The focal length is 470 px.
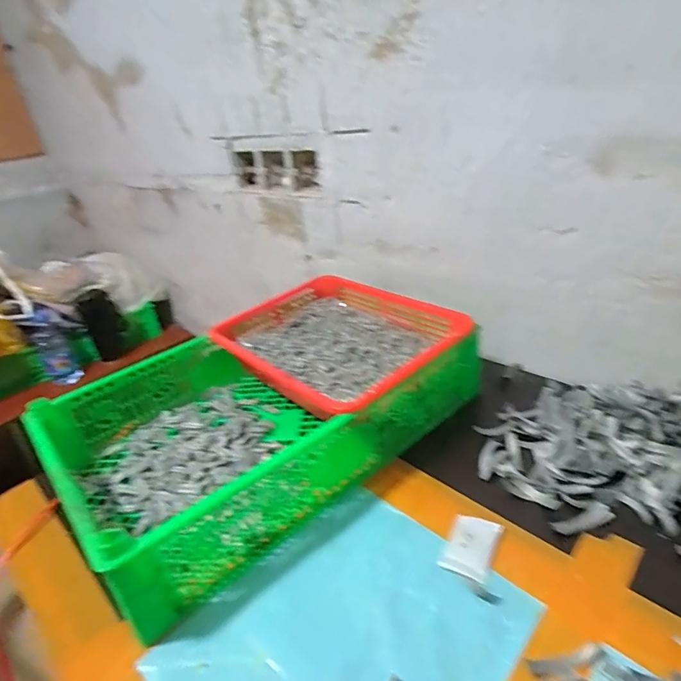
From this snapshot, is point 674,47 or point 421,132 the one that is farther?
point 421,132

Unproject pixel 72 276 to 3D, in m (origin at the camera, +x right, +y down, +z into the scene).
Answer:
(-0.727, -0.173, 1.283)

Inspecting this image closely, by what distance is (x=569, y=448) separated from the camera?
1.661 ft

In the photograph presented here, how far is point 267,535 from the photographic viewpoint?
0.452 metres

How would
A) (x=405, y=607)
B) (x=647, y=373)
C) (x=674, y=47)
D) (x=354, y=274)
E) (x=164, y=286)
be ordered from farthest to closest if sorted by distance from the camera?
(x=164, y=286) > (x=354, y=274) > (x=647, y=373) > (x=674, y=47) > (x=405, y=607)

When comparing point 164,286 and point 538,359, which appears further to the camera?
point 164,286

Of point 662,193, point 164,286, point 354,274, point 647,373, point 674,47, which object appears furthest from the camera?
point 164,286

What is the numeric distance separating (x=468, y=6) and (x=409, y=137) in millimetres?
162

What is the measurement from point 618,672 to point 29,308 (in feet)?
4.157

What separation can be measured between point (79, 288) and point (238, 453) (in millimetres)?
1005

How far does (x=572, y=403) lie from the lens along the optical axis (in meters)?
0.570

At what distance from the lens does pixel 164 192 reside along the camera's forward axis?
3.917 feet

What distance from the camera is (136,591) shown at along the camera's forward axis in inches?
14.27

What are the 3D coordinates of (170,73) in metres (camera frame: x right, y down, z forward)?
(-0.394, -0.617, 1.092)

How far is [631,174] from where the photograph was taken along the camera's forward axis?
19.06 inches

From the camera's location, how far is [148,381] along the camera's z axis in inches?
24.23

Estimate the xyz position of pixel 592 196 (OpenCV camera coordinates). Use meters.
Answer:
(0.276, -0.158, 0.518)

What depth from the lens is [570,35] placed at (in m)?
0.476

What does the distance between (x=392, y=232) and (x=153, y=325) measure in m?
0.966

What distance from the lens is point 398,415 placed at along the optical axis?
1.789ft

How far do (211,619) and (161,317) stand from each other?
118.1 cm

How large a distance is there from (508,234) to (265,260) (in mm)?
590

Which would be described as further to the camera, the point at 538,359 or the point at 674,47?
the point at 538,359
